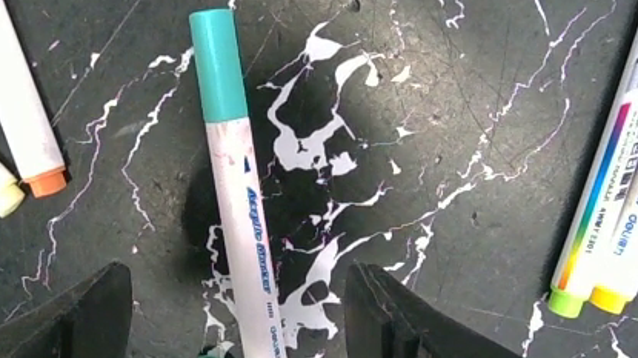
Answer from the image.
If the camera had to face the light-blue cap near (212, 26) squarely, which way would it rotate, left or right?
left

Which direction of camera yaw, left or right, would take the light-blue cap near (212, 26) farther from the middle of the image?
right

